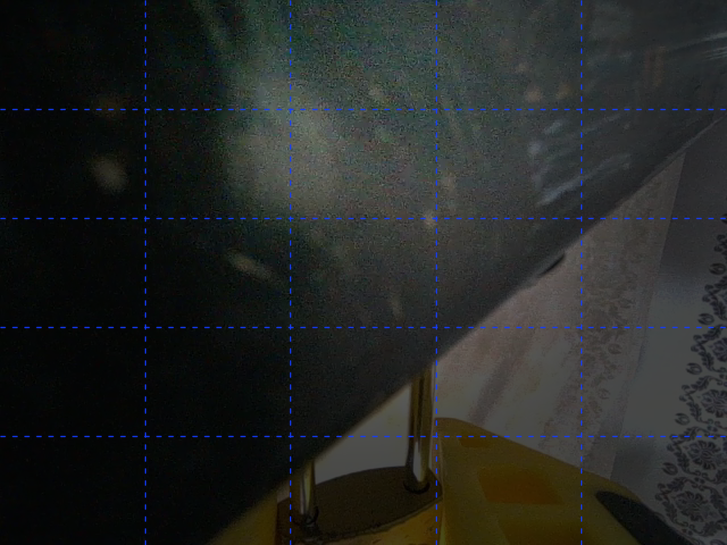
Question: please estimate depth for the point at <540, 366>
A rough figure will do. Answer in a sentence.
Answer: The depth is 279 millimeters.

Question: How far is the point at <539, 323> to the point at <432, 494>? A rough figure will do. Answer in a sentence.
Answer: They're about 211 millimeters apart.

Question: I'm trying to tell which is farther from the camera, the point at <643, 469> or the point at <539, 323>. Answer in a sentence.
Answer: The point at <643, 469> is further.

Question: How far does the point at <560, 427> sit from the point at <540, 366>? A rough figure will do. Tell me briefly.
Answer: approx 84 millimeters

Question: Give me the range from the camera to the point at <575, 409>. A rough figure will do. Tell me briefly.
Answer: Close to 351 millimeters.

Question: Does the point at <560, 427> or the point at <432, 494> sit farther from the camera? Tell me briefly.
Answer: Farther: the point at <560, 427>

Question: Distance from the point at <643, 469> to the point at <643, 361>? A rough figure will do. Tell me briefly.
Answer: 128 millimeters or so.

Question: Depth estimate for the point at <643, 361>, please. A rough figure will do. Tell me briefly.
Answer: 546 millimeters.

